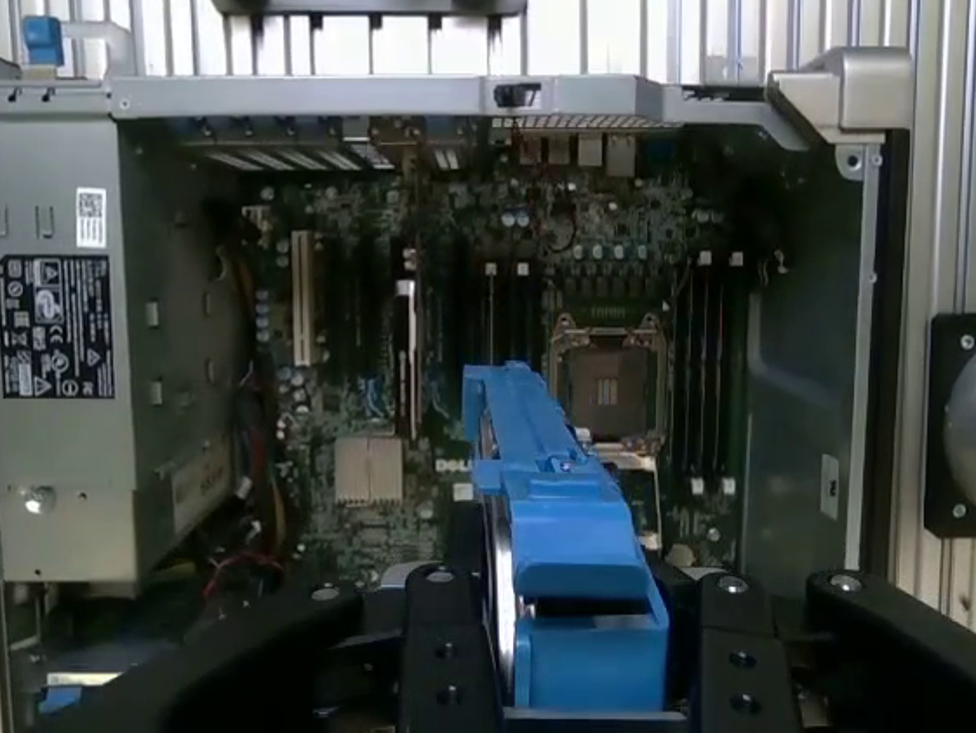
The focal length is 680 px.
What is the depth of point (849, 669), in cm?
9.8
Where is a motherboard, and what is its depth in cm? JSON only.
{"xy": [588, 258], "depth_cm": 44.0}
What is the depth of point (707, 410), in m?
0.449
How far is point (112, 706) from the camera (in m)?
0.074
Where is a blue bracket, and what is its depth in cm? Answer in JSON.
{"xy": [595, 655], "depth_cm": 9.3}
